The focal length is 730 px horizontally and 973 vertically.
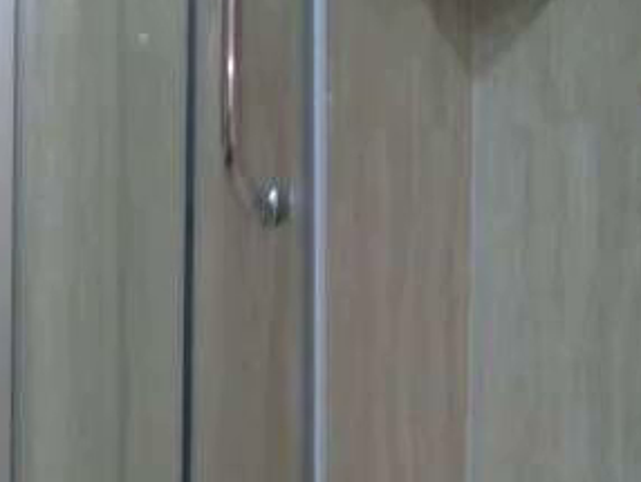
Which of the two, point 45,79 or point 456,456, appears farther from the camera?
point 456,456

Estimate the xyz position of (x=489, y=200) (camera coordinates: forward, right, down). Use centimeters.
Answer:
(131.0, 28.3, -5.0)

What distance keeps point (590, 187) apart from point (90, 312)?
2.542 feet

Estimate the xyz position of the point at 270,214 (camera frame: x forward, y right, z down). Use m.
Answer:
(0.479, -0.035, -0.013)

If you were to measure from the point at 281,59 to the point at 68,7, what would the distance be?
446mm

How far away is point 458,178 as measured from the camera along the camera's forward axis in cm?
131.7

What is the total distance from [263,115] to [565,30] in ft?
2.924

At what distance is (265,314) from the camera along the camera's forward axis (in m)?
0.477

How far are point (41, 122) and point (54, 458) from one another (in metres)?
0.289

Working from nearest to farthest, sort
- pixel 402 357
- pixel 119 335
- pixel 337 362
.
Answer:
pixel 119 335
pixel 337 362
pixel 402 357

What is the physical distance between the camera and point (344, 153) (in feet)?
3.700

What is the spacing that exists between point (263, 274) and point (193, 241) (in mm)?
52

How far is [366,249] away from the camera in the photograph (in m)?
1.174

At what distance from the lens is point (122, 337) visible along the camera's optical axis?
2.853 feet

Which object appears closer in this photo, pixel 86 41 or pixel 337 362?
pixel 86 41

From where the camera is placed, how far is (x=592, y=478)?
3.794ft

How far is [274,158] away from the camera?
1.557 ft

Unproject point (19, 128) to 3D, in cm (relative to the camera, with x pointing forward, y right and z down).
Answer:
(77.0, -33.3, -9.4)

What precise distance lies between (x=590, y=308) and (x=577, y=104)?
0.239 meters

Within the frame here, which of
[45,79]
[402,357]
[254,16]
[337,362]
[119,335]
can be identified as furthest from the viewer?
[402,357]

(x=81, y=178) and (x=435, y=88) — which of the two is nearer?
(x=81, y=178)

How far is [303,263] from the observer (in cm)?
47.0

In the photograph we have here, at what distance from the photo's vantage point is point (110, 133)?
845 mm
